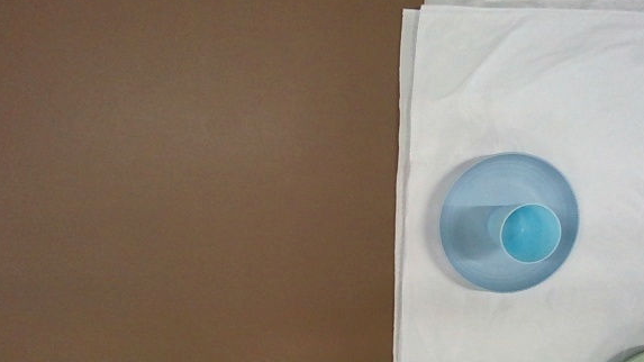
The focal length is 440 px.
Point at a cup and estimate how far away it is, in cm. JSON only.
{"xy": [525, 229], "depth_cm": 60.2}
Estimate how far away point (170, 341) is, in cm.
67.1
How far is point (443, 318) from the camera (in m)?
0.66
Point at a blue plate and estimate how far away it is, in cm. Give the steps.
Pixel: (506, 179)
Opposite edges: (458, 273), (559, 172)
Size in pixels = √((559 − 458)² + (273 − 172)²) = 143 px
Real size ≈ 20.2 cm
Distance = focal length × real size / size in pixels = 440 × 20.2 / 143 = 62.2 cm
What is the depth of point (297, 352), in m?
0.67
